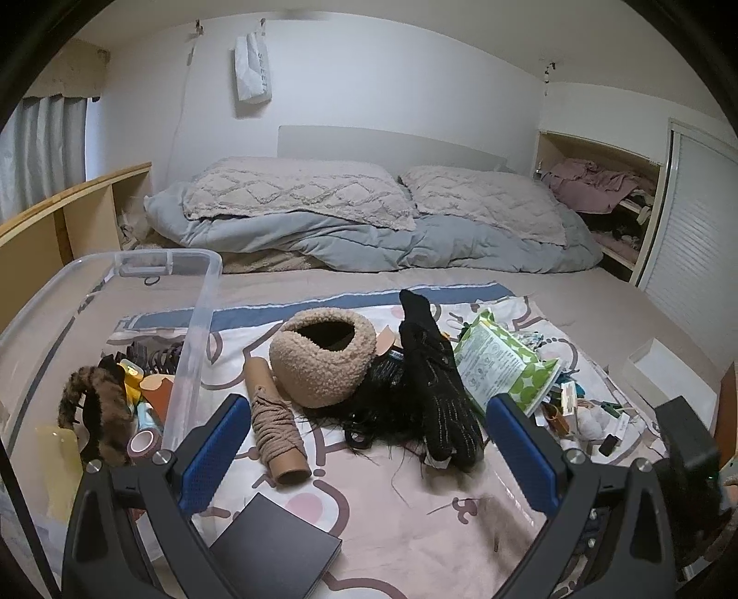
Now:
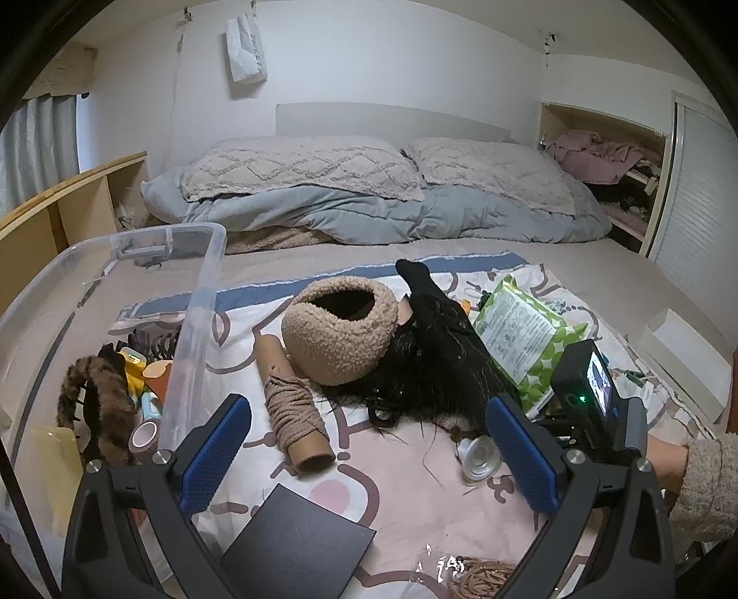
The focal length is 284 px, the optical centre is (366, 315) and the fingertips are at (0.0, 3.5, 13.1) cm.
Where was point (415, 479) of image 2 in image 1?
[384, 497]
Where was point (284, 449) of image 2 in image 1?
[265, 463]
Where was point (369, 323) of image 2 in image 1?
[347, 354]
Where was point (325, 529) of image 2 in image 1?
[298, 536]
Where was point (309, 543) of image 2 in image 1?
[282, 547]
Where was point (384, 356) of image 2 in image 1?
[360, 384]
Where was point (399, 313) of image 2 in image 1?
[378, 345]
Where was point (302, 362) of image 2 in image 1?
[287, 385]
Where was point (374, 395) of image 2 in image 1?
[350, 419]
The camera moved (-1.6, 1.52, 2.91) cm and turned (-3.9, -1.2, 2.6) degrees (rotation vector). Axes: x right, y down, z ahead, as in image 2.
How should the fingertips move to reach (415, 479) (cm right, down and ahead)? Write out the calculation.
In image 1: (384, 497)
Lens distortion: too large to triangulate
Depth: about 25.4 cm
Right of the camera: about 5.1 cm
Down from the camera: about 16.9 cm
From the fingertips = (right, down, depth) - fingertips = (5.1, 16.9, 25.4) - (0.0, 3.5, 13.1) = (5.1, 13.4, 12.3) cm
Between the fingers? no
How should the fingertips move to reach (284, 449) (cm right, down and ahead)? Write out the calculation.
In image 1: (265, 463)
Lens distortion: too large to triangulate
Depth: about 25.6 cm
Right of the camera: about -8.3 cm
Down from the camera: about 13.6 cm
From the fingertips = (right, down, depth) - fingertips = (-8.3, 13.6, 25.6) - (0.0, 3.5, 13.1) = (-8.3, 10.1, 12.5) cm
Between the fingers? no
